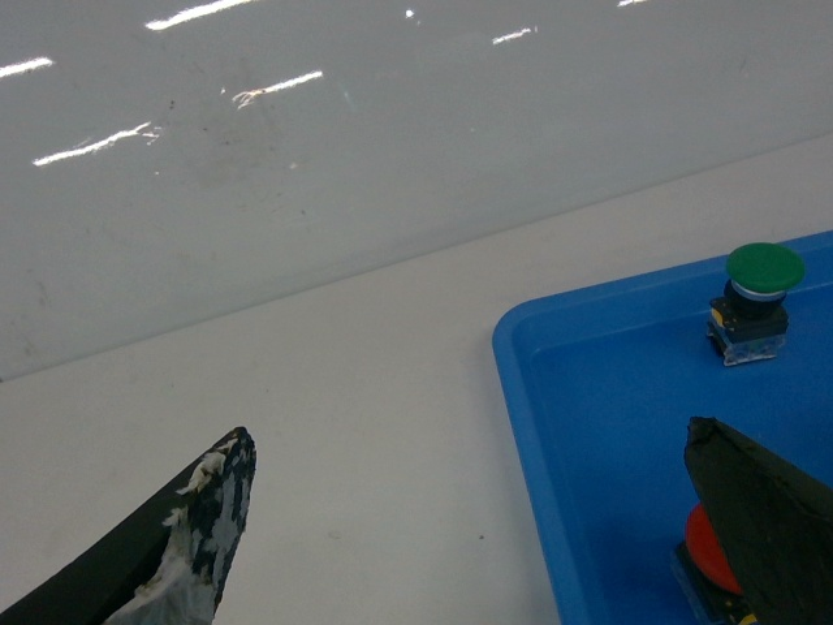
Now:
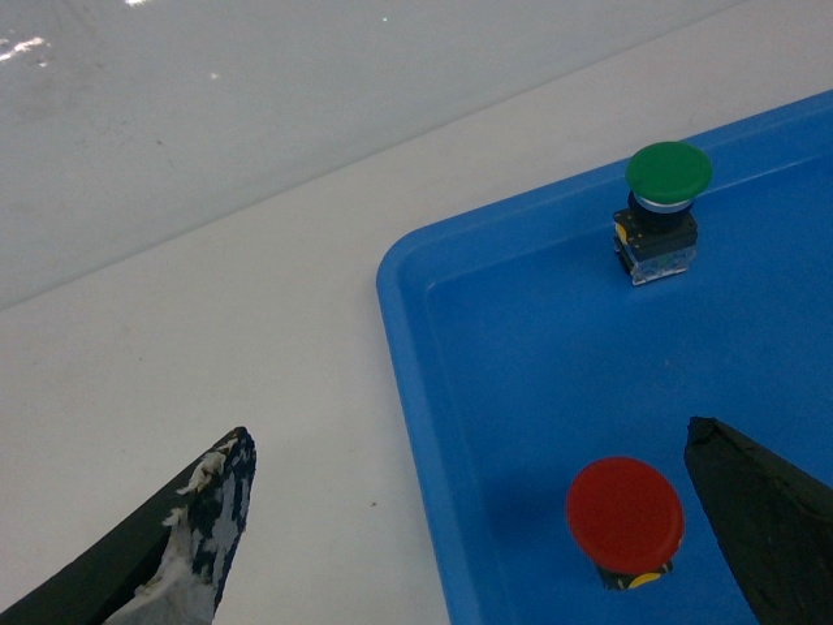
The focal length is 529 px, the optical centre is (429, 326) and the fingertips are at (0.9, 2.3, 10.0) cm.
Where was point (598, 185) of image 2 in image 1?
[690, 277]
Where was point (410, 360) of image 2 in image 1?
[525, 408]
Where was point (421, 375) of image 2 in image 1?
[535, 422]
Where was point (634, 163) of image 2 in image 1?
[734, 257]
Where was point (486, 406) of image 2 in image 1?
[589, 459]
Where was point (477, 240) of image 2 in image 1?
[581, 314]
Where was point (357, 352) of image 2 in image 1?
[468, 401]
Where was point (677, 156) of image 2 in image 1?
[773, 255]
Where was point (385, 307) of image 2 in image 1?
[500, 363]
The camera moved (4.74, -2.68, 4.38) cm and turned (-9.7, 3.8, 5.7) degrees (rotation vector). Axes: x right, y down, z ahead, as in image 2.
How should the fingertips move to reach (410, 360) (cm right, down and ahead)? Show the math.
Same point in image 1: (525, 408)
Lens distortion: small
Corrected for the turn = (525, 408) rotated by (9.7, -3.8, -5.7) degrees = (491, 310)
Shift in x = 491 - 410 = 81 px
Pixels from centre = 491 - 429 = 62 px
Depth = (focal length * move right - pixels from centre * move ahead) / shift = (529 * 4.74 - 62 * 4.38) / 81 = (2507.46 - 271.56) / 81 = 2235.9 / 81 = 27.6 cm
Right of the camera = (x - centre x) * depth / focal length = (410 - 429) * 27.6 / 529 = -1.0 cm
Down from the camera = (y - centre y) * depth / focal length = (360 - 326) * 27.6 / 529 = 1.8 cm
From the fingertips = (right, down, depth) - fingertips = (-1.0, 1.8, 27.6) - (0.9, 2.3, 10.0) = (-1.9, -0.5, 17.6) cm
Between the fingers? no
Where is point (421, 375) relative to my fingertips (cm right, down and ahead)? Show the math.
Same point in image 1: (535, 422)
Lens distortion: small
Corrected for the turn = (535, 422) rotated by (9.7, -3.8, -5.7) degrees = (502, 322)
Shift in x = 502 - 421 = 81 px
Pixels from centre = 502 - 429 = 73 px
Depth = (focal length * move right - pixels from centre * move ahead) / shift = (529 * 4.74 - 73 * 4.38) / 81 = (2507.46 - 319.74) / 81 = 2187.72 / 81 = 27.0 cm
Right of the camera = (x - centre x) * depth / focal length = (421 - 429) * 27.0 / 529 = -0.4 cm
Down from the camera = (y - centre y) * depth / focal length = (375 - 326) * 27.0 / 529 = 2.5 cm
From the fingertips = (right, down, depth) - fingertips = (-0.4, 2.5, 27.0) - (0.9, 2.3, 10.0) = (-1.3, 0.2, 17.0) cm
Between the fingers? no
